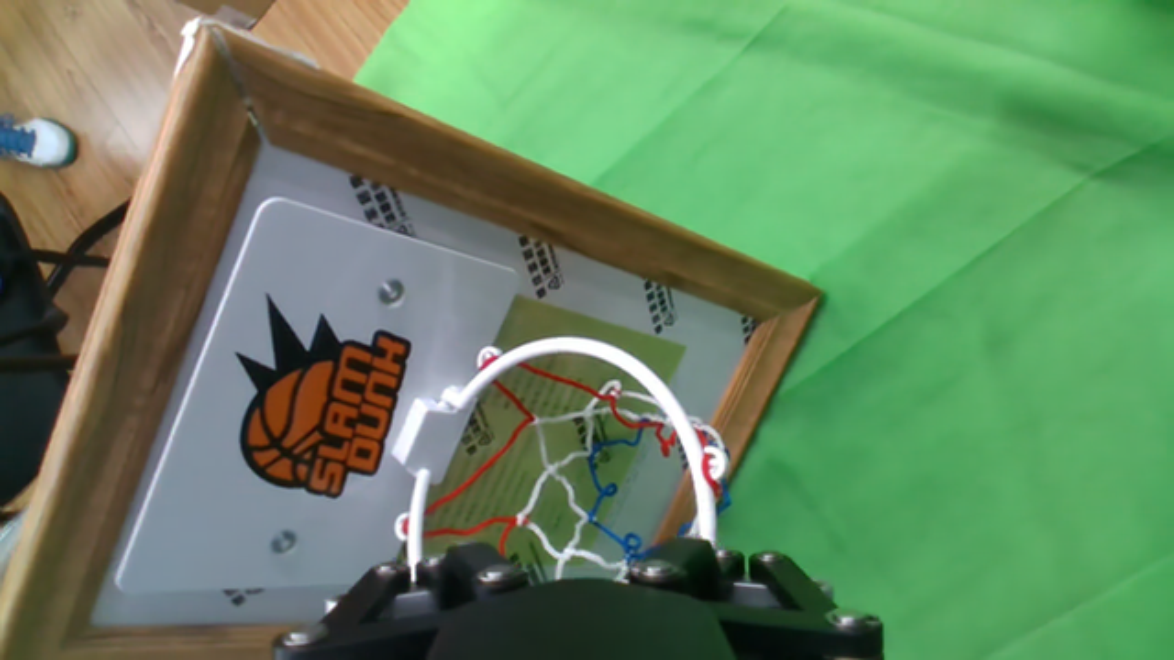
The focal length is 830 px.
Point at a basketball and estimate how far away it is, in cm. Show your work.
Position in the image: (283, 437)
Edges: (252, 413), (317, 426)
Span in pixels = √((317 - 252)² + (426 - 413)²) = 66 px
True span ≈ 2.5 cm
Depth = focal length × true span / span in pixels = 830 × 2.5 / 66 = 31.4 cm
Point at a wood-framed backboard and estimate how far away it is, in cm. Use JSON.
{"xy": [254, 99], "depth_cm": 27.5}
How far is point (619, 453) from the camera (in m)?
0.445
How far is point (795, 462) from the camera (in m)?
0.495
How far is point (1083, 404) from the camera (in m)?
0.442
